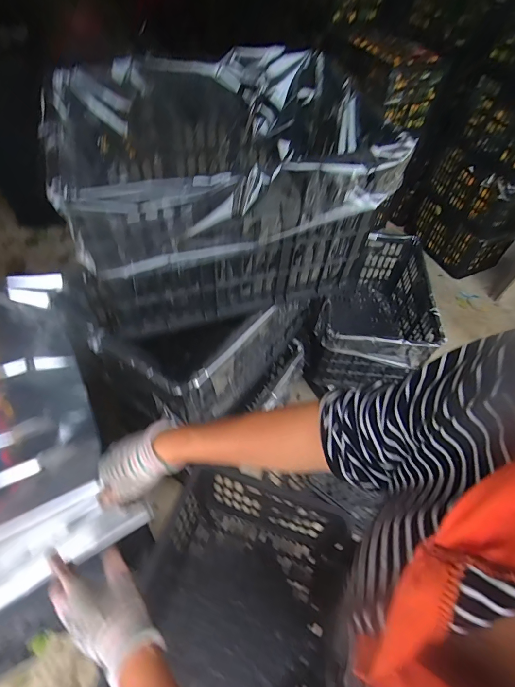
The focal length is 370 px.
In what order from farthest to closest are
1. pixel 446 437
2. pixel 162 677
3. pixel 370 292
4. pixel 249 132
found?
1. pixel 370 292
2. pixel 249 132
3. pixel 162 677
4. pixel 446 437

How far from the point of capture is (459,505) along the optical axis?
21.6 cm

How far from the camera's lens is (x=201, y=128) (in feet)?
2.40

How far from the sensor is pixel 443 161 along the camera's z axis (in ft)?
6.06

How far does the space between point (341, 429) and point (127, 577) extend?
10.88 inches

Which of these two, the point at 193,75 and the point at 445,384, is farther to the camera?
the point at 193,75

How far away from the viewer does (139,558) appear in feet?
2.86

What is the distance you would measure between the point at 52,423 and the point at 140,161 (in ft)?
1.75

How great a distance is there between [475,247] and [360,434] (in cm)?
189.1

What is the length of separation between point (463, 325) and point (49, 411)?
1.78 metres

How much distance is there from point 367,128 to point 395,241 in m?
0.79

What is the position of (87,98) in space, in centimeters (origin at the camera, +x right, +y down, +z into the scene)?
(-29.4, -42.4, 63.7)

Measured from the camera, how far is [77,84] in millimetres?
612

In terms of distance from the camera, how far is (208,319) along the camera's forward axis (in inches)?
27.51

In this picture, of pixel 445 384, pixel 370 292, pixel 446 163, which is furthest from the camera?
pixel 446 163

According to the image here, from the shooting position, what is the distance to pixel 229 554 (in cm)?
92.7

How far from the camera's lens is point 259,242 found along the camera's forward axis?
0.56 metres

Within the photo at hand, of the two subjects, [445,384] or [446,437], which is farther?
[445,384]

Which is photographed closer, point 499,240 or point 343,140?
point 343,140

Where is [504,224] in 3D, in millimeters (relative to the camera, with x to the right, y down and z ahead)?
(1185, -573, 1768)

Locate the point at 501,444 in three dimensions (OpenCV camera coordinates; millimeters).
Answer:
(154, 63, 232)

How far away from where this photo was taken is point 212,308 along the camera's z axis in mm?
686

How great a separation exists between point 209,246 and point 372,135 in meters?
0.34
